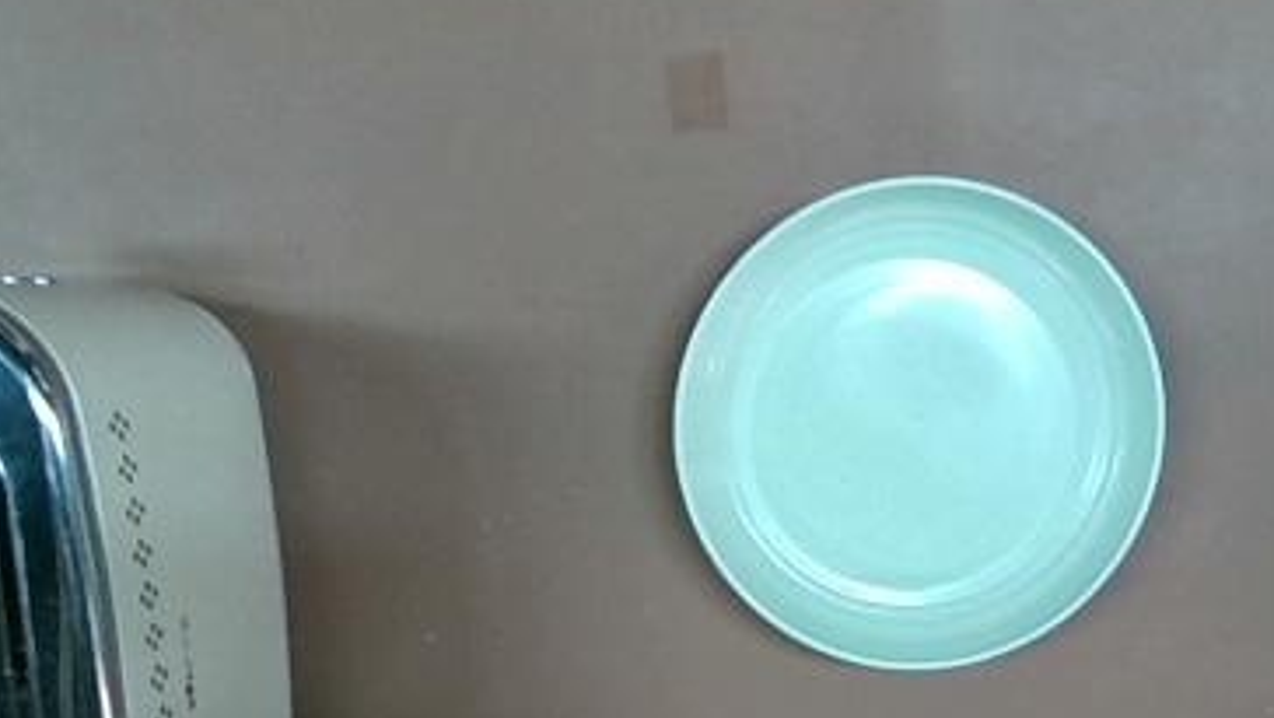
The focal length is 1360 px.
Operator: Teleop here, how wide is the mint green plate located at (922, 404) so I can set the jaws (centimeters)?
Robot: 20.0 cm
